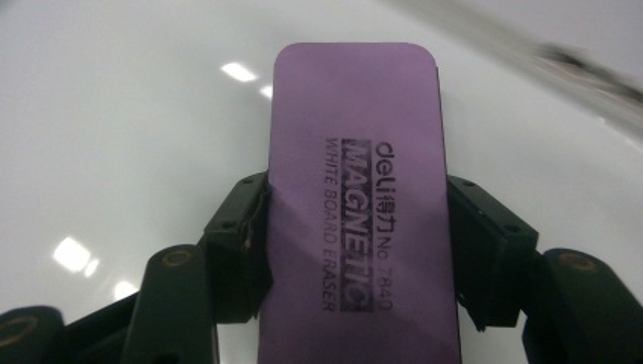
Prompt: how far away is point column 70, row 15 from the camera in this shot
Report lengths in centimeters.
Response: 13.9 cm

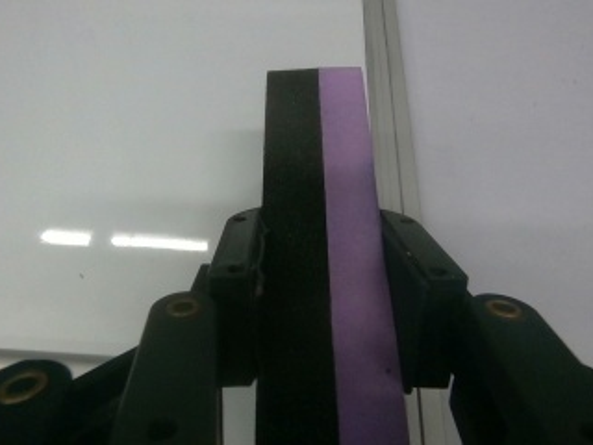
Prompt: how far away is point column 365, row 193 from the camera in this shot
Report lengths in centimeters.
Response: 9.9 cm

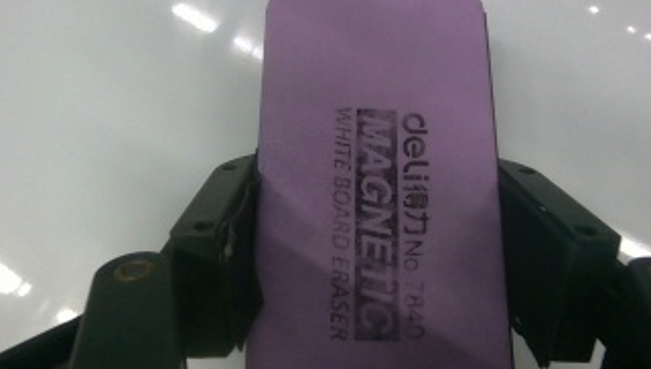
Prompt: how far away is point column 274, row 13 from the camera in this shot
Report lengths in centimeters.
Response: 9.1 cm

